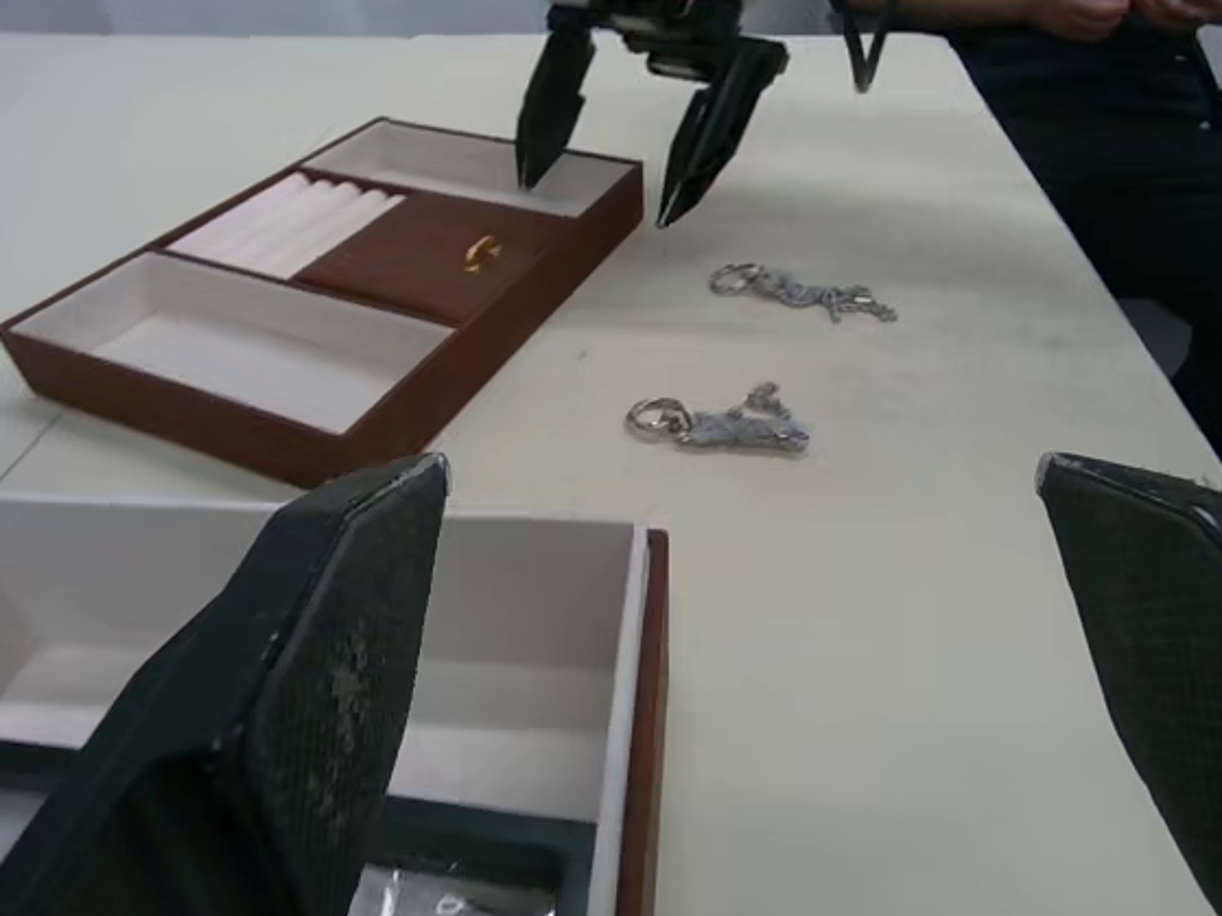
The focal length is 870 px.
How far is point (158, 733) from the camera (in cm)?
5.6
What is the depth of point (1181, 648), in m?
0.074
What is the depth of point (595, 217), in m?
0.363
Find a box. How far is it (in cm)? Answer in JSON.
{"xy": [315, 322], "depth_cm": 31.9}
